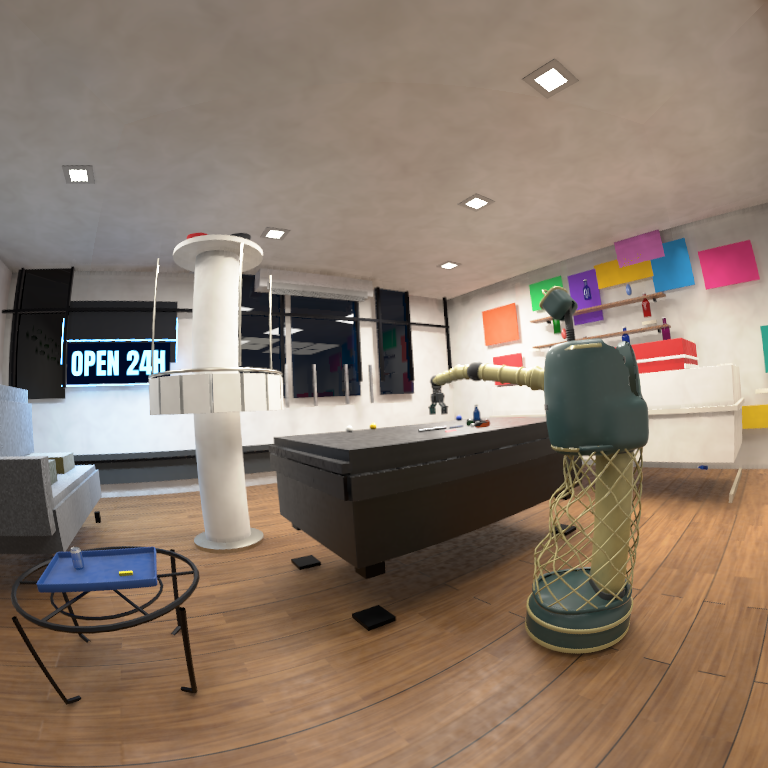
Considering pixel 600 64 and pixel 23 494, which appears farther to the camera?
pixel 600 64

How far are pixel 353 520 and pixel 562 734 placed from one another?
52.05 inches

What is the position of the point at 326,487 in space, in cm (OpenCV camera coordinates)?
(-29.2, 52.6, 188.8)

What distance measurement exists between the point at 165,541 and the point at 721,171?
698.5cm

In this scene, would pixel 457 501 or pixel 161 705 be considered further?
pixel 457 501

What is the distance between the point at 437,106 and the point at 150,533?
4.71 meters

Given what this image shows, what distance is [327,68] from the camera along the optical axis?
196.8 cm

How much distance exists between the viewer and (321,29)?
63.33 inches

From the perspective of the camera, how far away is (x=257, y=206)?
3.82 meters

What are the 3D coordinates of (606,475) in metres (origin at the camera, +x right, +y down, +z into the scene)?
(1.007, 0.414, 1.504)

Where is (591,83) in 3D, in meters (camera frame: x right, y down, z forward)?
(1.554, -2.251, 1.952)

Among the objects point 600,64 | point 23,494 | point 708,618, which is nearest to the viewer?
point 708,618

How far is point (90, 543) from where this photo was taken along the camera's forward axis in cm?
270.4

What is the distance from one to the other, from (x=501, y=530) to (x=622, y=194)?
3.99 meters

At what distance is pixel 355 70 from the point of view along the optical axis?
2.01 meters

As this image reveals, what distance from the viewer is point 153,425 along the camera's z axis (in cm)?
507.5

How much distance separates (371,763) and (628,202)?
5476mm

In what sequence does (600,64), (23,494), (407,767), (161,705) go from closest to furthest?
(407,767) < (161,705) < (23,494) < (600,64)

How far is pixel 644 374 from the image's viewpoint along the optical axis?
10.691 ft

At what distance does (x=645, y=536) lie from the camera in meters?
2.43

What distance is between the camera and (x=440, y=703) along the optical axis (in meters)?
1.15

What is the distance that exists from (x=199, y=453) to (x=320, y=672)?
225.3 cm

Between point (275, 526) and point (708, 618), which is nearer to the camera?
point (708, 618)
